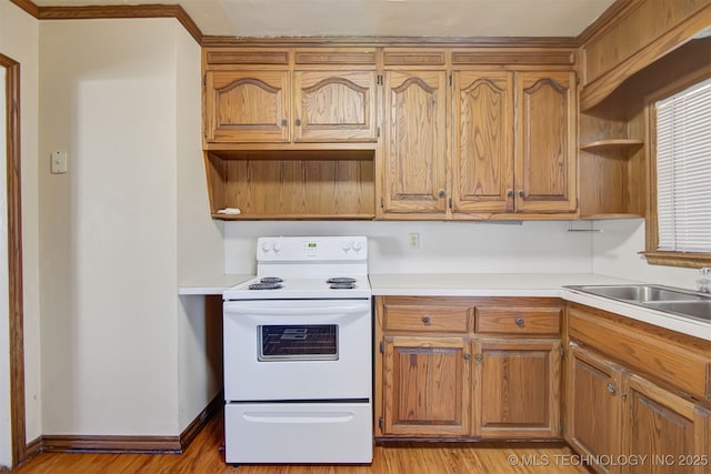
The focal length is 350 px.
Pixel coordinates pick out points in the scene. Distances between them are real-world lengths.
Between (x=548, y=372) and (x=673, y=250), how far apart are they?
884 mm

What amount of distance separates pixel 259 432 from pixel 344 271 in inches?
39.6

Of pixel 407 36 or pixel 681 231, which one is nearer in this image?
pixel 681 231

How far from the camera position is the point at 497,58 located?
2.06 metres

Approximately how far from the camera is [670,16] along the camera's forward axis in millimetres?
1463

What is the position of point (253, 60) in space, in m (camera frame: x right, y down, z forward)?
(-0.60, -1.04, 2.07)

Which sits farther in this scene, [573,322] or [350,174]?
[350,174]

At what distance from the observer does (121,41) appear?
178 centimetres

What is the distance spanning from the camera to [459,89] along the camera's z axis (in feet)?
6.76

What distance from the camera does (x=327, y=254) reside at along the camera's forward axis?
2258 mm

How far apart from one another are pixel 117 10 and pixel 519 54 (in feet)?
7.20

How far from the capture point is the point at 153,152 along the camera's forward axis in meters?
1.77

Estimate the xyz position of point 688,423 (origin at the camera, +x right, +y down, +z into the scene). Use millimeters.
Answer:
(1062, 596, 1117)

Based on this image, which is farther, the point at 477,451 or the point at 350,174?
the point at 350,174

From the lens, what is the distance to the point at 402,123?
81.4 inches

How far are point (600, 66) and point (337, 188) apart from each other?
165 centimetres

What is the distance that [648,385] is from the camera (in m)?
1.26

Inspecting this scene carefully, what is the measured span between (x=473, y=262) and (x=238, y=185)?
1.69 m

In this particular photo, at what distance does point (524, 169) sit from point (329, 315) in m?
1.42

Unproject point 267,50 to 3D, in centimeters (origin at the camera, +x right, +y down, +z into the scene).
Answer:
(-52, -110, 206)

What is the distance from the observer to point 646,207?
192 cm
